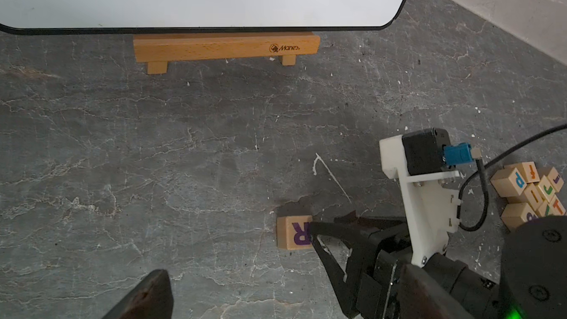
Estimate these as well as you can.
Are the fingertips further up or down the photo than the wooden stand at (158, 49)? In the photo, the fingertips appear further down.
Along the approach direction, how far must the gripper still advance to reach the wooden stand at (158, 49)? 8 inches.
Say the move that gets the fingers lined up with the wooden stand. Left: 4 inches and up: 1 inch.
